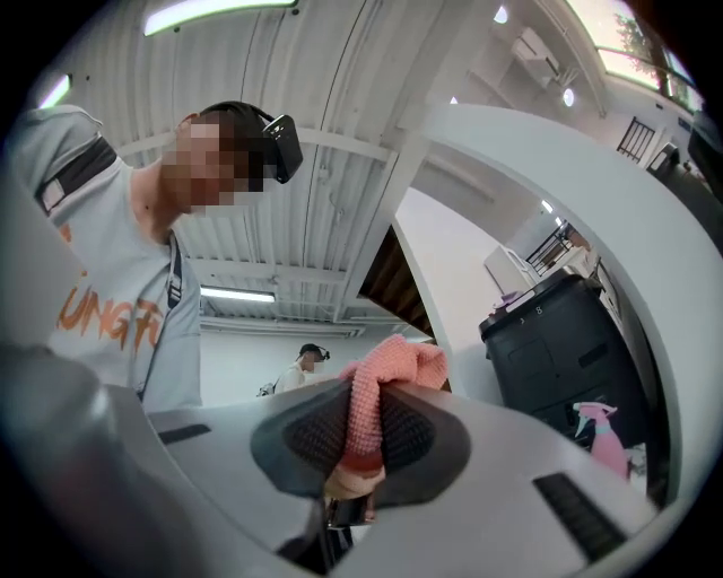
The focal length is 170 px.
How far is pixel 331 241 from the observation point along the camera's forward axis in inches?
82.16

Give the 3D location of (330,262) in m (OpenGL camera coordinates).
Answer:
(-0.495, 0.446, -2.380)

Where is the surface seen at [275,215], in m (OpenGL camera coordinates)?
(-0.997, 0.873, -1.662)

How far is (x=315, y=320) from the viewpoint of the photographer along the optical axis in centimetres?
368.9

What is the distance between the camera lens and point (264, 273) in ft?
7.090

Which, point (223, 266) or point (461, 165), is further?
point (461, 165)

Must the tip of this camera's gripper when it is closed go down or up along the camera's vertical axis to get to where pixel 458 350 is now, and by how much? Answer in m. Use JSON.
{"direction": "down", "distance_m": 0.258}

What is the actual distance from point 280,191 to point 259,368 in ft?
10.308

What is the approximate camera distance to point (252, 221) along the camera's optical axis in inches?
65.60

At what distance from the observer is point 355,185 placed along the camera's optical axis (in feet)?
5.115

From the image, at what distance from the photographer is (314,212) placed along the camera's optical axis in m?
1.737

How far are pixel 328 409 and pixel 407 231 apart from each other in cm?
157.9

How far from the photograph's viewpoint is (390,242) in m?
2.028

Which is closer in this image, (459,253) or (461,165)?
(459,253)

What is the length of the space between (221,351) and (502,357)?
4246 mm

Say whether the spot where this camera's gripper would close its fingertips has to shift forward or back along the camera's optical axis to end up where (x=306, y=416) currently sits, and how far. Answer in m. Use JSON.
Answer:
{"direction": "back", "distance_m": 0.046}

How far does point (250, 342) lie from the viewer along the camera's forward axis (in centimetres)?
312.6

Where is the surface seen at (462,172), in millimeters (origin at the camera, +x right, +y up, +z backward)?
(1927, 2411, -2679)

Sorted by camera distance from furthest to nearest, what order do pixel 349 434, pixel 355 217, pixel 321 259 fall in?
pixel 321 259, pixel 355 217, pixel 349 434

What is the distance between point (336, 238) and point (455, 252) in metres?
1.397

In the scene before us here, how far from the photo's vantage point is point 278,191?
146.2cm

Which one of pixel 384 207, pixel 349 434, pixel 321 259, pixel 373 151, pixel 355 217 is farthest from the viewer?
pixel 321 259

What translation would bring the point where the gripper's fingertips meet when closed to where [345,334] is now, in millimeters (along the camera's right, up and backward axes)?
(-441, -868, -3638)

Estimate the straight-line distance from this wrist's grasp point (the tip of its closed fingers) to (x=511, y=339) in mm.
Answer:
767

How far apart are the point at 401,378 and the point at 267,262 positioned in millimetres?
2548

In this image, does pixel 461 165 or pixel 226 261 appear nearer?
pixel 226 261

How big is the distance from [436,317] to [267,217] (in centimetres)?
195.1
